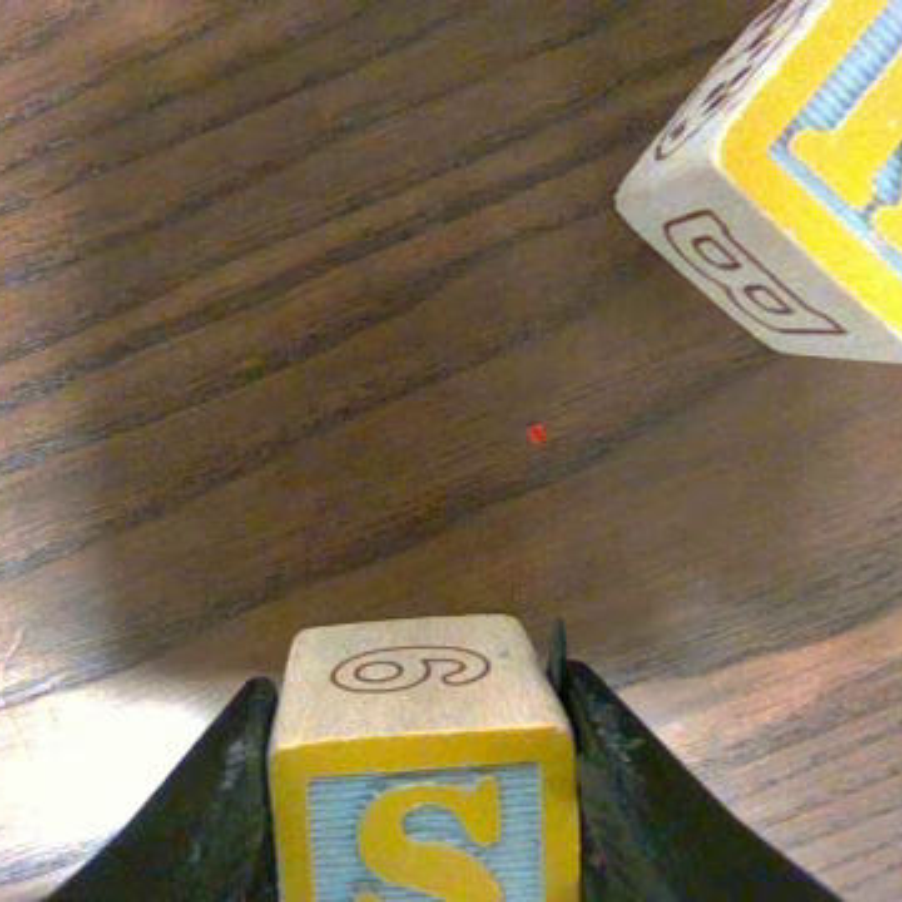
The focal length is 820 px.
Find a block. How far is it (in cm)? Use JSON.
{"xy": [424, 787], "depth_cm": 8.0}
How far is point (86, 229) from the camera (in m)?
0.097
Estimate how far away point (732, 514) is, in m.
0.106
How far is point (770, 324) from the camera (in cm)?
9.3
